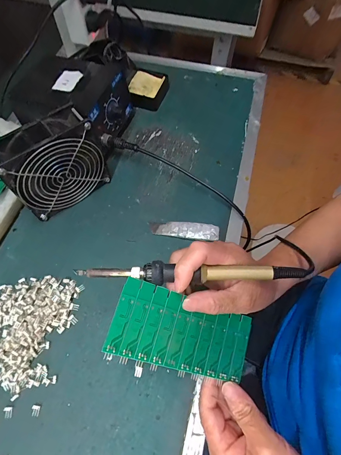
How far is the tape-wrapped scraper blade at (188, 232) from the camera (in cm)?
37.3
